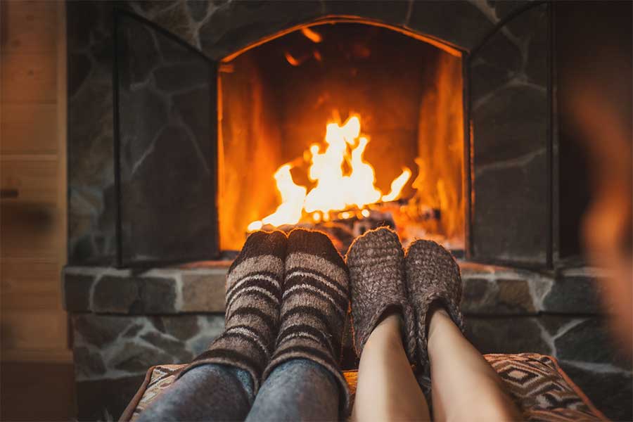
Query: How far does the fireplace screen near x=163, y=147 lie from the point of view of this shot in m? Roughly is fine.
Result: About 1.7m
Query: How far into the scene is the fireplace near x=342, y=134, counting from the camera in m? Roughly is fine.
Result: About 2.0m
Query: Could you estimate how far point x=589, y=233 is from the camera in m? Roughly is fine.
Result: About 1.7m
Query: What's the depth to the brown knit sock near x=314, y=305 in m? Roughly is fine.
Result: About 1.3m
